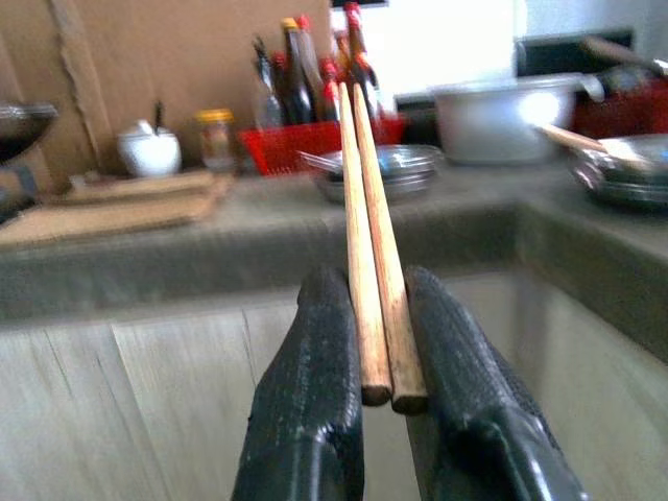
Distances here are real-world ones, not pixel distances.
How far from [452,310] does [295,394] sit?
0.033 metres

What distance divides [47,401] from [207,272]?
27.3 cm

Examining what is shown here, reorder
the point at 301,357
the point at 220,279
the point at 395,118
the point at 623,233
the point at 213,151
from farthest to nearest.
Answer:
the point at 213,151
the point at 395,118
the point at 220,279
the point at 623,233
the point at 301,357

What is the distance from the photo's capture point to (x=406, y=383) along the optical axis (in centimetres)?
6.9

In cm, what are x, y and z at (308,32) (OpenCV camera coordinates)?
(-5.3, -43.4, 86.1)

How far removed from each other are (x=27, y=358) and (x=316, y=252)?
0.368 m

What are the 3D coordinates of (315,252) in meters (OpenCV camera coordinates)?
(-0.021, 0.006, 0.478)

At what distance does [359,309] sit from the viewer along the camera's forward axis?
3.28 inches

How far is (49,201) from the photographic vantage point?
2.247 ft

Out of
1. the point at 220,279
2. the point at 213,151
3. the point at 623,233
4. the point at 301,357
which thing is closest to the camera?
the point at 301,357

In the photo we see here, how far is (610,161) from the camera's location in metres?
0.398

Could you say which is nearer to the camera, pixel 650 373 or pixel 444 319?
pixel 444 319

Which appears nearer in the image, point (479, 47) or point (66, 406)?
point (66, 406)

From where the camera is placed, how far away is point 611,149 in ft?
1.268

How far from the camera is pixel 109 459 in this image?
1.862ft

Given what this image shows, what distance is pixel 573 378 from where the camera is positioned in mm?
487

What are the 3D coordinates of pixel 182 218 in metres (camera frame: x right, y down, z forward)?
(-0.181, -0.033, 0.504)

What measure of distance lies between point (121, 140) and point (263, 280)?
0.579 meters

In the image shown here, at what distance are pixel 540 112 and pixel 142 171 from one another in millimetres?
753

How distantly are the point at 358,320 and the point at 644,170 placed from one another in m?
0.403

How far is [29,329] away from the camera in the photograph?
49.1 cm

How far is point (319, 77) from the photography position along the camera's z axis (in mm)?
831

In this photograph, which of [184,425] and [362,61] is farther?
[362,61]
